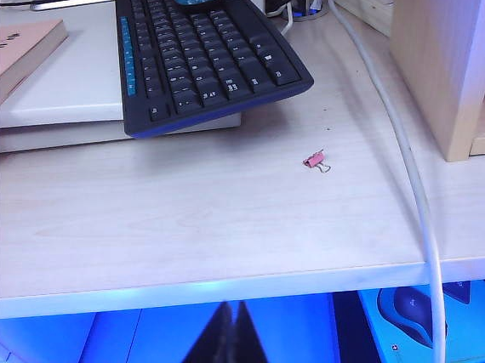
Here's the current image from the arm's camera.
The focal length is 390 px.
- gripper advance needed to reach the keyboard at (200, 49): 27.5 cm
- L/R of the keyboard at (200, 49) w.r.t. gripper: left
- remaining stroke from the jaw tips to the small pink binder clip at (316, 160): 21.4 cm
- the small pink binder clip at (316, 160) left/right of gripper: right
